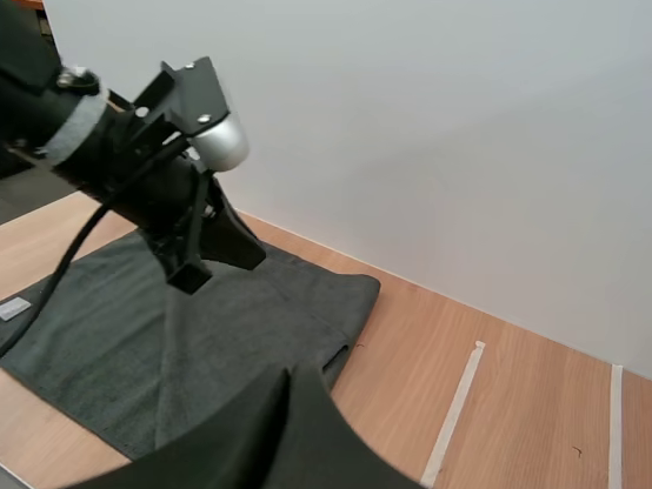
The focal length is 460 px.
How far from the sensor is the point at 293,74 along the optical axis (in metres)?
0.577

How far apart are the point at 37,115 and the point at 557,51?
1.396 feet

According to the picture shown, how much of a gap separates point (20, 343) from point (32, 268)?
13.3cm

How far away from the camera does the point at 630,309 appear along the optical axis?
1.661 feet

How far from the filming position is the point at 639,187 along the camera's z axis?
0.441 m

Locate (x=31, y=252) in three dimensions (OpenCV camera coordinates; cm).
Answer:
(-39.7, 1.1, 62.8)

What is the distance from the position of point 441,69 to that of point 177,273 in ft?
1.176

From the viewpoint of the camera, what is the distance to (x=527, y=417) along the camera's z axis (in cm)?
47.8

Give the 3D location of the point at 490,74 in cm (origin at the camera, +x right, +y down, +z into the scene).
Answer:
(16.8, -17.4, 46.2)

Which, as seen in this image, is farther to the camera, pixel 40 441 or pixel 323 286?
pixel 323 286

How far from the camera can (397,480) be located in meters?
0.059

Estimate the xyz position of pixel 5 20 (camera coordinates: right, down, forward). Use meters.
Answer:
(-0.160, -0.112, 0.237)

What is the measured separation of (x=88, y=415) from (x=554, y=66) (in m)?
0.561

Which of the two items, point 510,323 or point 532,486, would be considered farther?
point 510,323

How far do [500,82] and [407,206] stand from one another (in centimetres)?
18.8

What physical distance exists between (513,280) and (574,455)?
20.9 cm

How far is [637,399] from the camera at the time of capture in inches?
20.03

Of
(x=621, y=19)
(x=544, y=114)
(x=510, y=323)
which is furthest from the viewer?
(x=510, y=323)

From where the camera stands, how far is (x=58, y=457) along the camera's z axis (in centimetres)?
40.6

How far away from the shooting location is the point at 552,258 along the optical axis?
1.720 ft

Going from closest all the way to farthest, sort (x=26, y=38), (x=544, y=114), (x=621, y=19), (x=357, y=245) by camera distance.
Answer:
(x=26, y=38)
(x=621, y=19)
(x=544, y=114)
(x=357, y=245)

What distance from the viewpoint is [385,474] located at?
2.44 inches

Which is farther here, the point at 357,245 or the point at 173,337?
the point at 357,245
